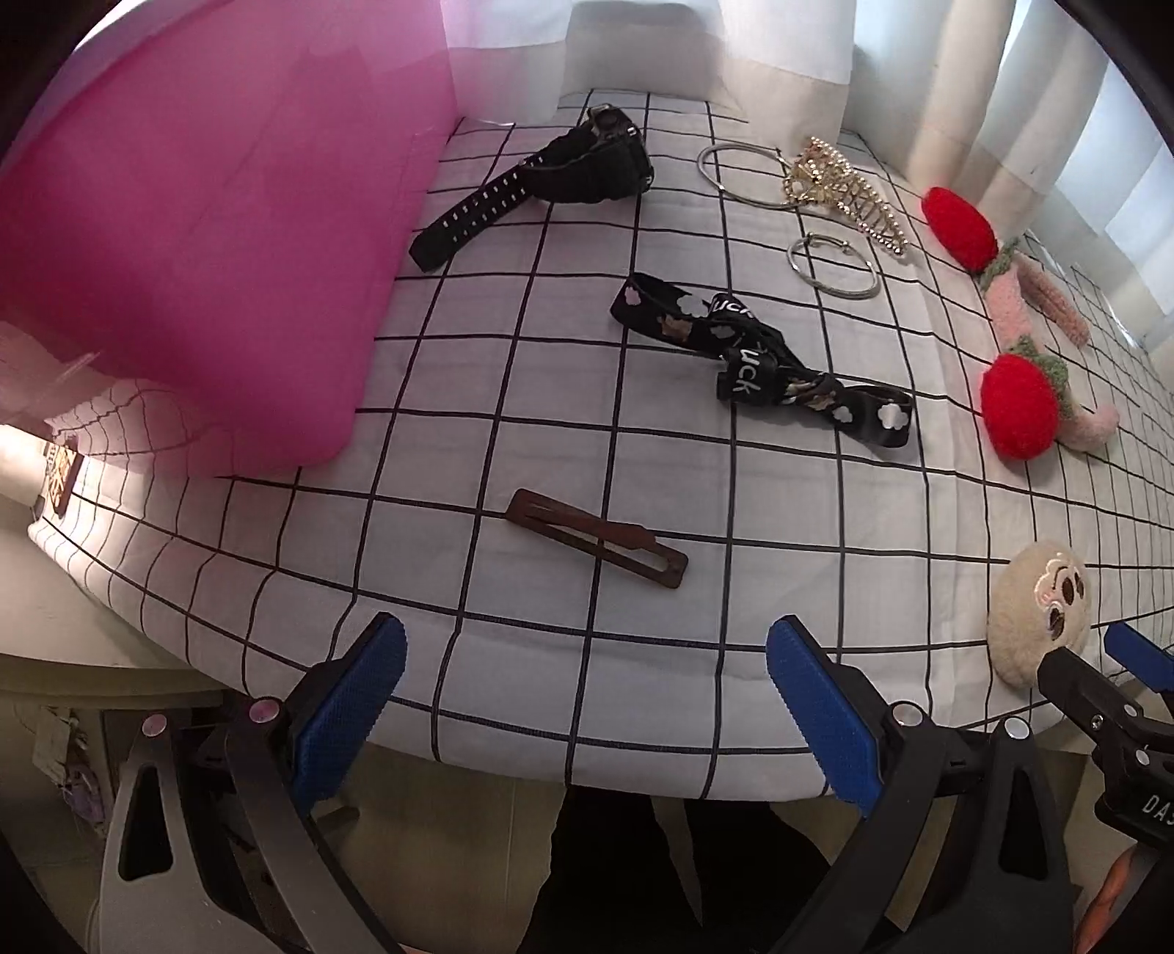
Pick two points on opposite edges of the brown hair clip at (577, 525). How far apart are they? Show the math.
Actual span ~ 6.9 cm
Endpoints: (510, 498), (686, 570)
Span in pixels = sqrt((686 - 510)**2 + (570 - 498)**2) = 190 px
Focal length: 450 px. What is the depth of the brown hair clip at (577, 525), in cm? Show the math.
Distance = focal length * actual span / span in pixels = 450 * 6.9 / 190 = 16.3 cm
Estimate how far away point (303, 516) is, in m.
0.170
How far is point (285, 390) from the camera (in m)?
0.132
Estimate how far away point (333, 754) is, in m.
0.065
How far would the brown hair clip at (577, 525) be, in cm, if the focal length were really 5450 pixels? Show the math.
Distance = focal length * actual span / span in pixels = 5450 * 6.9 / 190 = 197.9 cm
